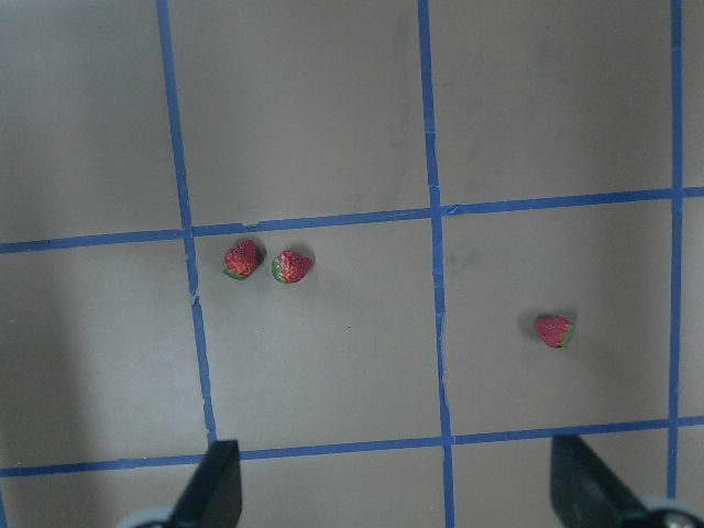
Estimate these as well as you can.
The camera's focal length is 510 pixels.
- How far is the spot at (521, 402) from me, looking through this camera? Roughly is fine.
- 0.53 m
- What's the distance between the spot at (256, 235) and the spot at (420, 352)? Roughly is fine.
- 0.20 m
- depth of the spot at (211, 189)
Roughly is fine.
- 0.50 m
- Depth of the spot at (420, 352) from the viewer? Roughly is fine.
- 0.52 m
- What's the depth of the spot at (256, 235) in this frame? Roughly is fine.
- 0.50 m
